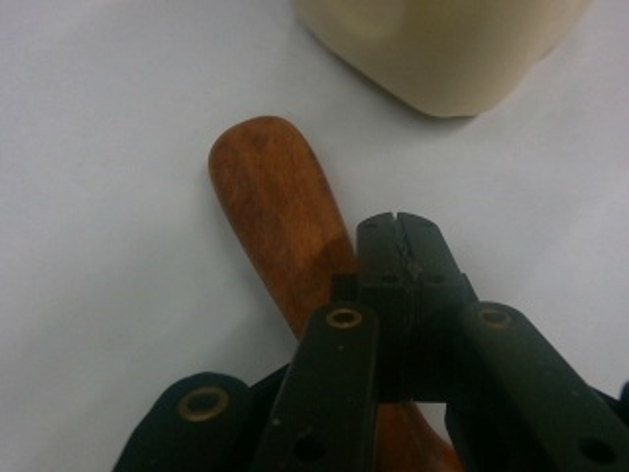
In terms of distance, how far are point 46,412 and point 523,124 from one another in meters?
0.16

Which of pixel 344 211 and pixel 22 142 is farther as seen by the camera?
pixel 22 142

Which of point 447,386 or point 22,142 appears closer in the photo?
point 447,386

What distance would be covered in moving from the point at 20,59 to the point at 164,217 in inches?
3.39

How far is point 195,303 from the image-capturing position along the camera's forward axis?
12.7cm

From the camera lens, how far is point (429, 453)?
0.271 feet

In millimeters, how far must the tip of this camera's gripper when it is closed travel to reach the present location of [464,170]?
43

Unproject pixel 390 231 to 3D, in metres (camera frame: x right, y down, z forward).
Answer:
(0.017, -0.001, 0.094)

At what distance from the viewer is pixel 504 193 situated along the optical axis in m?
0.13

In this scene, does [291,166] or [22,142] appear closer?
[291,166]

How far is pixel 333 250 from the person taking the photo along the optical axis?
0.359ft

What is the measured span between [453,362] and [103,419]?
97 mm

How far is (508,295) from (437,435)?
49 mm

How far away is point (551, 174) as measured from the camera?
0.13 meters

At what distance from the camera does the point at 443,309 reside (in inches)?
3.01

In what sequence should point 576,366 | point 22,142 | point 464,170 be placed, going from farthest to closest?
point 22,142
point 464,170
point 576,366

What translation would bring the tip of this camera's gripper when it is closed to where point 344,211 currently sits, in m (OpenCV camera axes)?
(-0.011, -0.015, 0.018)

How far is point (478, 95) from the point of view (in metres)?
0.12

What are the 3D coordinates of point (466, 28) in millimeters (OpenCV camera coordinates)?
(34, -46, 92)

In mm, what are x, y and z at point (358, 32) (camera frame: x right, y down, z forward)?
(13, -57, 118)

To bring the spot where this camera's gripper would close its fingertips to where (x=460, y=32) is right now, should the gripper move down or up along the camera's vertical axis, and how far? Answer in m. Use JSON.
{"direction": "up", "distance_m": 0.054}

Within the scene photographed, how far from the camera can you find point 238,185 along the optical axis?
4.63 inches

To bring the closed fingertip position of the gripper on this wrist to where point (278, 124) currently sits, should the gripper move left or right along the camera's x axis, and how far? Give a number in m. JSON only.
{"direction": "left", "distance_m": 0.030}

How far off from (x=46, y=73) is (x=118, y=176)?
5.2cm

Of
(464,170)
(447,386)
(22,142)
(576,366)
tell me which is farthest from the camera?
(22,142)

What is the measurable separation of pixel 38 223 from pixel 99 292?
3.2 cm

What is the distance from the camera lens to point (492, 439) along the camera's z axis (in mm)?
61
